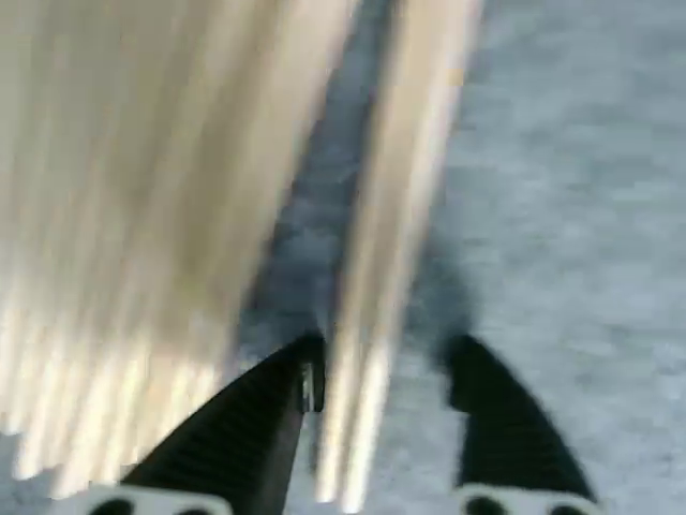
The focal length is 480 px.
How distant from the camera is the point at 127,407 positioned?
120 millimetres

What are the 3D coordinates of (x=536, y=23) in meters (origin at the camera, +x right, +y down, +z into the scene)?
(0.030, -0.038, 0.079)

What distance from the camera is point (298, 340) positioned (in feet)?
0.368

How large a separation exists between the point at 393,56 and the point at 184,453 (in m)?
0.079

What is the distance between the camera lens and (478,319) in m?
0.104

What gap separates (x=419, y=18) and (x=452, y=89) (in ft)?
0.042

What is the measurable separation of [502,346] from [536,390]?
15 millimetres

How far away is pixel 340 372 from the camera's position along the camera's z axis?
11.3cm

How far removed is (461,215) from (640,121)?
0.034 m

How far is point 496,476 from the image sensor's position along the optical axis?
0.081m

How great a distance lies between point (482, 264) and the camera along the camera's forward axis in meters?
0.098

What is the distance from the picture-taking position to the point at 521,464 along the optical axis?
8.2 centimetres

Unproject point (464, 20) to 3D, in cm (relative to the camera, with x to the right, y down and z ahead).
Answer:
(1.8, -4.0, 8.2)

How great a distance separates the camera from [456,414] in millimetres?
115

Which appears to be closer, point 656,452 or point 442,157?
point 442,157

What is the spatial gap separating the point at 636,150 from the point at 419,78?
0.041 meters

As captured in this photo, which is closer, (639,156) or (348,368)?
(639,156)

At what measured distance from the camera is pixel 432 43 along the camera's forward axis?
8.4 cm

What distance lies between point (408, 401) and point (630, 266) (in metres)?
0.056

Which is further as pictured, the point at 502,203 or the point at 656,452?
the point at 656,452

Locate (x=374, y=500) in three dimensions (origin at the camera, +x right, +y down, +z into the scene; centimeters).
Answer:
(0.5, 6.4, 12.9)
